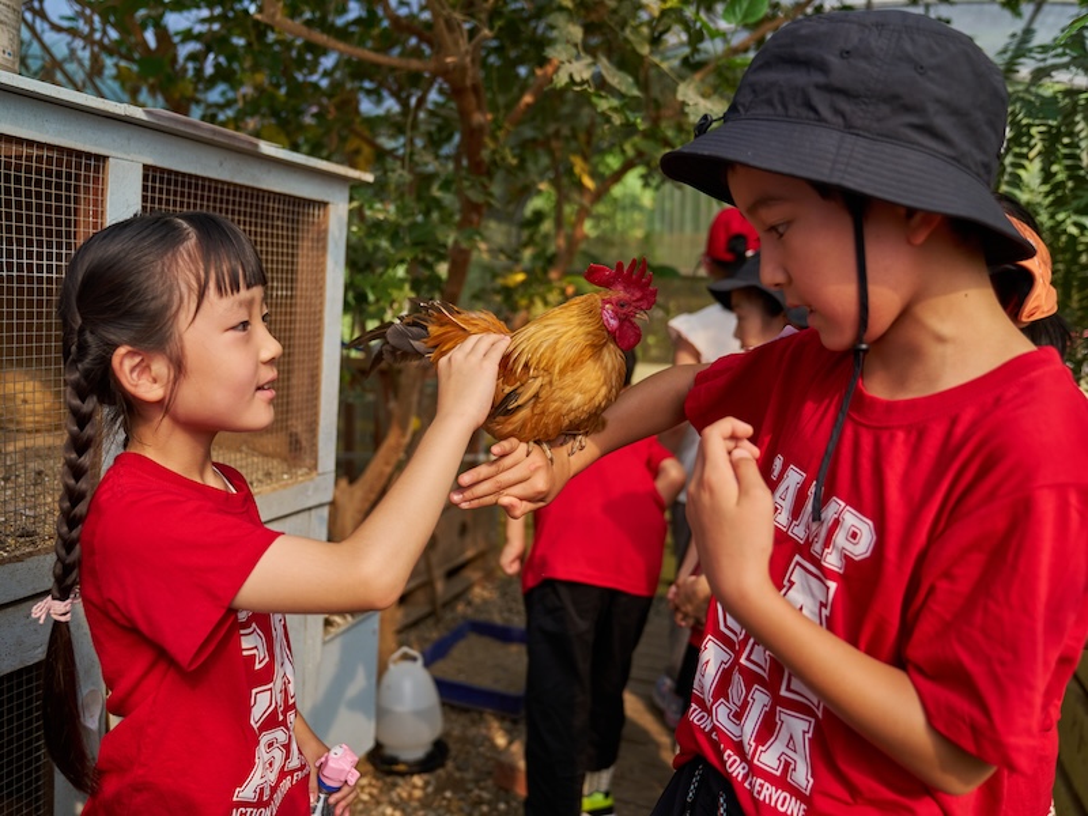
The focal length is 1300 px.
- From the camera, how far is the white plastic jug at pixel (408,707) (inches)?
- Approx. 103.1 inches
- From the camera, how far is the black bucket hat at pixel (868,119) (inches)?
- Approx. 44.7 inches
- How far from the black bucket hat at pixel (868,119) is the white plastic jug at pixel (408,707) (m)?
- Approx. 1.803 meters
